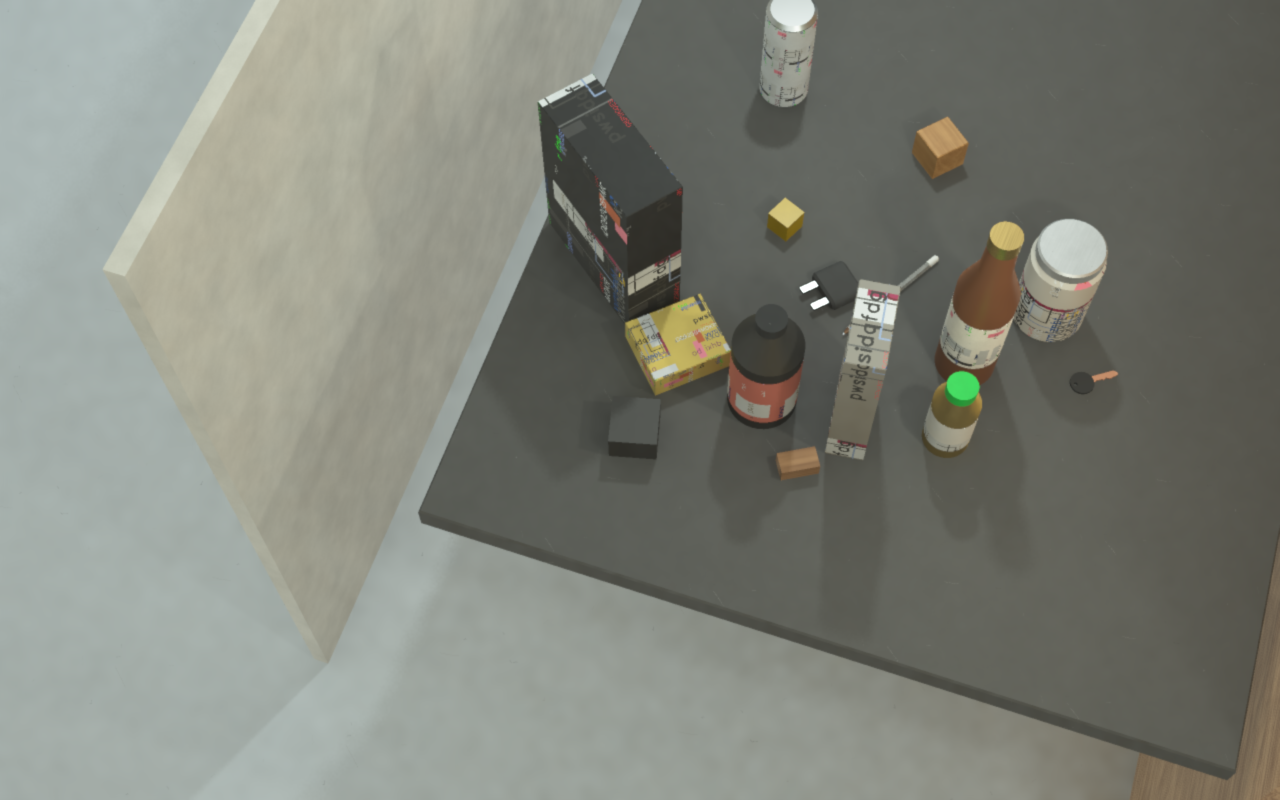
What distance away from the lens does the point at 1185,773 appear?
6.095 ft

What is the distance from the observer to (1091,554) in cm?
161.1

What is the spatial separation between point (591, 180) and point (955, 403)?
0.395 metres

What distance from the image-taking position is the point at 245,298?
63.26 inches

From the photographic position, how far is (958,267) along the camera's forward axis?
175.8 cm

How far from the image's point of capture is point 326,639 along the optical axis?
2.176 m

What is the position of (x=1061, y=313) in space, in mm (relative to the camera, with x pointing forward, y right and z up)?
(1660, 411, 84)

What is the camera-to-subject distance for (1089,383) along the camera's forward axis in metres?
1.692

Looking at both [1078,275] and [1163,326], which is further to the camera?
[1163,326]

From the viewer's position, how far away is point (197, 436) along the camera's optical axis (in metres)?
1.629

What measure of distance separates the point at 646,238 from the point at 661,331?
128 mm

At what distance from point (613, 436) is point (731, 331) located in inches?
7.16

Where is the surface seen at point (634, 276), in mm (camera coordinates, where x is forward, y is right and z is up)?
(1641, -5, 119)

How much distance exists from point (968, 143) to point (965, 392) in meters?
0.340

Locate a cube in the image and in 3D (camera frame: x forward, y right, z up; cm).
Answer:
(785, 219), at (175.5, 15.0, 18.6)

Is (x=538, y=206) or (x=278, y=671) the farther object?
(x=538, y=206)

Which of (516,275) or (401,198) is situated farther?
(516,275)

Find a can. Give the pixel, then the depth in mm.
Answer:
[787,51], 1765 mm

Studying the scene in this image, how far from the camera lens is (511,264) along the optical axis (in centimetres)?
249.3
